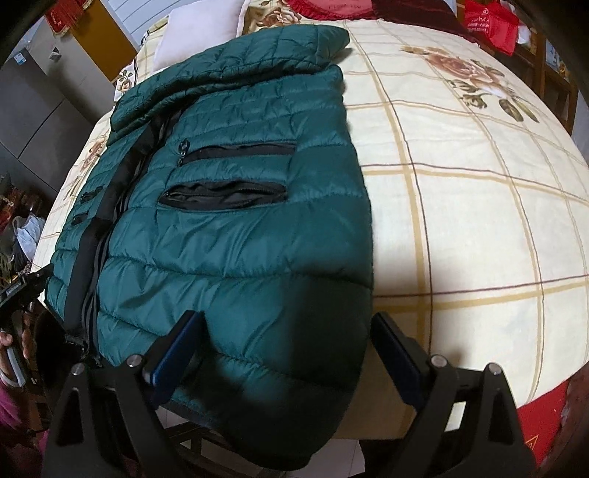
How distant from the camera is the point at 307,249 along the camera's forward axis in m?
0.10

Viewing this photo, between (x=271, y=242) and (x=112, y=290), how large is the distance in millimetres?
136

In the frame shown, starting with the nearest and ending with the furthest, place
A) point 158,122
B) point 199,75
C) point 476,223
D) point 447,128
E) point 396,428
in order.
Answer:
point 396,428
point 476,223
point 447,128
point 199,75
point 158,122

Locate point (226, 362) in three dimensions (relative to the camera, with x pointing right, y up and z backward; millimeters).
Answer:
(-28, -53, -96)

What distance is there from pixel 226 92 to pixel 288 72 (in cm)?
8.4

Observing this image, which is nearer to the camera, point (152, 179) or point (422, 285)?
point (422, 285)

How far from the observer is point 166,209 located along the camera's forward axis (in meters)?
0.16

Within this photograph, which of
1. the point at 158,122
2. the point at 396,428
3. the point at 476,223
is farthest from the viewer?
the point at 158,122

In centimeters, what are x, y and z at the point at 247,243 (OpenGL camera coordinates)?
(-1.9, 0.4, -11.5)

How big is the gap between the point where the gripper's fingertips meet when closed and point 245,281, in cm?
3.6

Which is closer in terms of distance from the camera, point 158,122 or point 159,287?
point 159,287

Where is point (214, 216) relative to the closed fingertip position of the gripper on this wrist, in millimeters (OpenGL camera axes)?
(-45, 59, -6)

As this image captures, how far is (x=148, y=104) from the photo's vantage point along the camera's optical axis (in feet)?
0.82

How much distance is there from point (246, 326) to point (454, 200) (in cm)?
15.6

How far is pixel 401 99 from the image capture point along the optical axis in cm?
17.5

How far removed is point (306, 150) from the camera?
0.462ft

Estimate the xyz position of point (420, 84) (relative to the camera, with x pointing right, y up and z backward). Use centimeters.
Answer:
(16.9, 20.7, -18.3)

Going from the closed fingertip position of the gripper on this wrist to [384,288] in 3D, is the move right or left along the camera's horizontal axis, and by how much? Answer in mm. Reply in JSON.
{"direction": "right", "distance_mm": 56}

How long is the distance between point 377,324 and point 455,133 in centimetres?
19.2

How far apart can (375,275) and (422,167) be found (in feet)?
0.31

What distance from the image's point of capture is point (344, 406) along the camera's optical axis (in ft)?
0.25

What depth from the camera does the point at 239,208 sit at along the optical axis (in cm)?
13.5

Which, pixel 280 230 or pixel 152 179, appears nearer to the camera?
pixel 280 230

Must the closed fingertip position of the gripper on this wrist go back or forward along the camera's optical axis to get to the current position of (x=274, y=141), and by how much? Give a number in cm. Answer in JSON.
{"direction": "forward", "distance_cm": 2.9}

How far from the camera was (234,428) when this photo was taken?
2.96 inches

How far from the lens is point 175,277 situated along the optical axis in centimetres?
12.6

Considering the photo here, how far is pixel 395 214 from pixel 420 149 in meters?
0.07
